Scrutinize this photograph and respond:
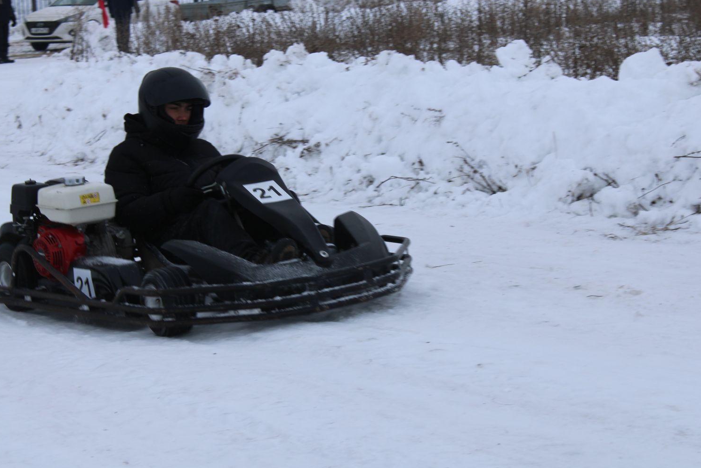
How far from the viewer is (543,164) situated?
7.18 metres

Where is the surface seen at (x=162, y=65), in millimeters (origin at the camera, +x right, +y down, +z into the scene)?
(-2169, -1946, 11161)

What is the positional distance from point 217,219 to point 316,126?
4260 mm

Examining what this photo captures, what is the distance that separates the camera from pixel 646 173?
6679 mm

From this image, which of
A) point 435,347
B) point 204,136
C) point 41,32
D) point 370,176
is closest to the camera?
point 435,347

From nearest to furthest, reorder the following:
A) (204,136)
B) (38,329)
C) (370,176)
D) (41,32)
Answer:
(38,329)
(370,176)
(204,136)
(41,32)

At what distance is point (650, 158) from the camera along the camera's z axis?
6.67 metres

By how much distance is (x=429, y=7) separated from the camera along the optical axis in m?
12.6

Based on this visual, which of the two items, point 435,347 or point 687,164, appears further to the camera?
point 687,164

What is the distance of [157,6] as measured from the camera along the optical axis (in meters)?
14.4

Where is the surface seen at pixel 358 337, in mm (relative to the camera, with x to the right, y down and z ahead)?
(34, 448, 4252)

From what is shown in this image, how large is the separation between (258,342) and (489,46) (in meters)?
7.05

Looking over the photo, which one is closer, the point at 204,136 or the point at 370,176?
the point at 370,176

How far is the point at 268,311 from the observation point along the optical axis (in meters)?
4.34

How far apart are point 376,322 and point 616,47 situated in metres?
5.78

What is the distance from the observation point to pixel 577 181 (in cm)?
687

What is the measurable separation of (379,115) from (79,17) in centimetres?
764

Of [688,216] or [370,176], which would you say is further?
[370,176]

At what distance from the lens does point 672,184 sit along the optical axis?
6544mm

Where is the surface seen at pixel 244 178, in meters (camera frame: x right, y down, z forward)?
(-0.51, -0.27, 4.72)

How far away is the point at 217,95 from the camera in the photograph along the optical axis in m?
9.90

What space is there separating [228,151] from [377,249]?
4811 millimetres

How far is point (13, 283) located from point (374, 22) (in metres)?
7.67
